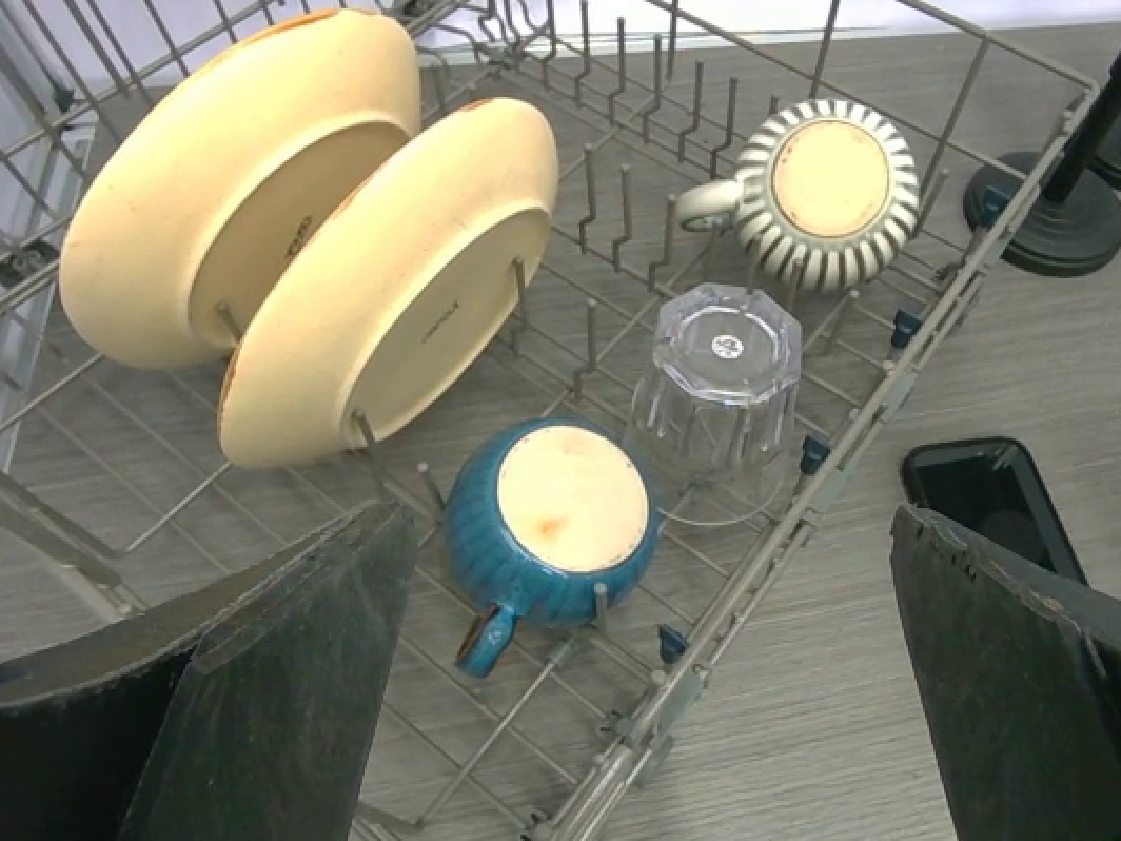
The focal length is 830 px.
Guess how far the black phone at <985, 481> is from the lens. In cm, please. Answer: Roughly 45.9 centimetres
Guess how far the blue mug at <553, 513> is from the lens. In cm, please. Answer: Roughly 31.4 centimetres
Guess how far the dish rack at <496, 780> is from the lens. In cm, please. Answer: Roughly 37.0 centimetres
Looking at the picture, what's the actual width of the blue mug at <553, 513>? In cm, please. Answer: Roughly 8.5 centimetres
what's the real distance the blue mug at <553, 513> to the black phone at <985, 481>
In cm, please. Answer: Roughly 26.3 centimetres
